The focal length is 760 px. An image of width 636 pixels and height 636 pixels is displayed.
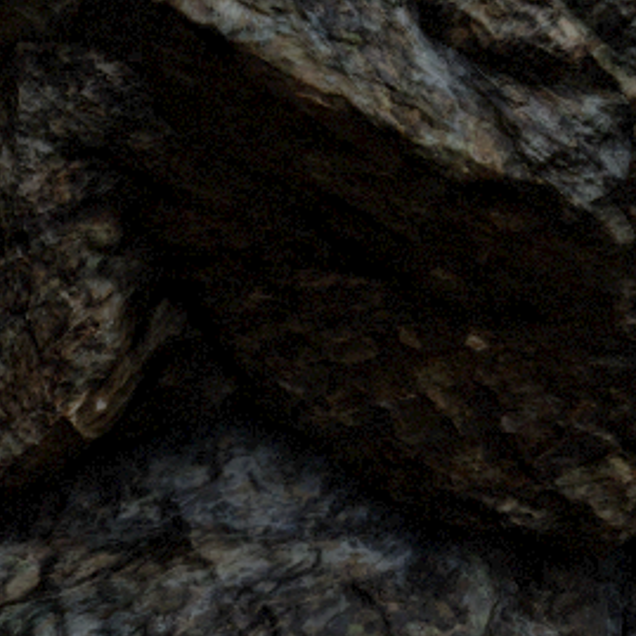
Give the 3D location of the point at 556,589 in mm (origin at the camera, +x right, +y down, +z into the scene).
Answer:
(1021, 1124, 3641)

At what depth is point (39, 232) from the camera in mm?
2606

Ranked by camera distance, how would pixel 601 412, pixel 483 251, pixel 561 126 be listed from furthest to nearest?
1. pixel 601 412
2. pixel 483 251
3. pixel 561 126

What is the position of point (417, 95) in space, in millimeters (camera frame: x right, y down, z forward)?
(275, -625, 2042)

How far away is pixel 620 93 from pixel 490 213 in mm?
512

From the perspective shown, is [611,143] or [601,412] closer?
[611,143]

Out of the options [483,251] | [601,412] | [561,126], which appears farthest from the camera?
[601,412]

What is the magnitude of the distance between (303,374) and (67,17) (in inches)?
64.1

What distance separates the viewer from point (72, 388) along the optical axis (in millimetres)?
2656

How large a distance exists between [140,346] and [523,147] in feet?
5.10

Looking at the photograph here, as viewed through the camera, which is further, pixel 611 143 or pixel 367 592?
pixel 367 592

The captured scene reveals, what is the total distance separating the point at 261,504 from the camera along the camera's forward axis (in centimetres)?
308

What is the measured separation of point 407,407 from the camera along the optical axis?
3071 mm

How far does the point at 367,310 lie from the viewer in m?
2.84

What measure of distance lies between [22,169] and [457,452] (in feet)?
6.46

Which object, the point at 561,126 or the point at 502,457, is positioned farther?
the point at 502,457

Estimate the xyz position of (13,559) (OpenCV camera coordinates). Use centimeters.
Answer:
(-104, 79, 272)

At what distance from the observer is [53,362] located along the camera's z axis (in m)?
2.62

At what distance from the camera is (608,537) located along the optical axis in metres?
3.38

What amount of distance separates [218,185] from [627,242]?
1317 millimetres

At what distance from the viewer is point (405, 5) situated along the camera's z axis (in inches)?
80.4

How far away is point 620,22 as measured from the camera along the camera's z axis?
2.17 meters

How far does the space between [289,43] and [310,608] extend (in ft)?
6.63
